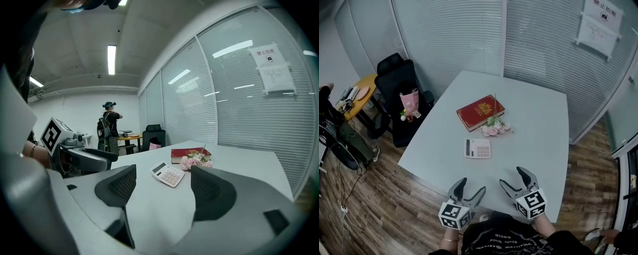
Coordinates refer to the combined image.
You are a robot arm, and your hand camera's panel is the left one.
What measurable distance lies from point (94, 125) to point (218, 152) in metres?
4.153

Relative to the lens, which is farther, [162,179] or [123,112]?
[123,112]

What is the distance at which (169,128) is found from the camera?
1553mm

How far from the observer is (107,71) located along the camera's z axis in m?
2.322

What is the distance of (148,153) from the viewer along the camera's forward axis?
27.44 inches

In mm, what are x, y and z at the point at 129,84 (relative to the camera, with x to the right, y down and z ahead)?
(-1545, -2154, 3193)

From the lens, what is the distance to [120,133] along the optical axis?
1763mm

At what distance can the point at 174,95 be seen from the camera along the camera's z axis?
133.2 cm

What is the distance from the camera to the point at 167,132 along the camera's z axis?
64.86 inches

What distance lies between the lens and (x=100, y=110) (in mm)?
2873

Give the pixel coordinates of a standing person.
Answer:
(110, 125)

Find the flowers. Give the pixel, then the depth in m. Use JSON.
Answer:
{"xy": [197, 161], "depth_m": 0.342}

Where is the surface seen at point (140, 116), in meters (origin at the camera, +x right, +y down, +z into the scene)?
(-0.936, -0.572, 3.368)

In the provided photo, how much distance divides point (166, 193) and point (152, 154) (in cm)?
43.1

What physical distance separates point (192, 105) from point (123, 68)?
3459 mm

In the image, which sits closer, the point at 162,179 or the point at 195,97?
the point at 162,179

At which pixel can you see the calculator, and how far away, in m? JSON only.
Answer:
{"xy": [169, 174], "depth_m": 0.339}

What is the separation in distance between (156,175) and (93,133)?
3.861 metres

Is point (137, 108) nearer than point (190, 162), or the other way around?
point (190, 162)

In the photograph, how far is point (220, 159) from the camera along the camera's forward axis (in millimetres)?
436
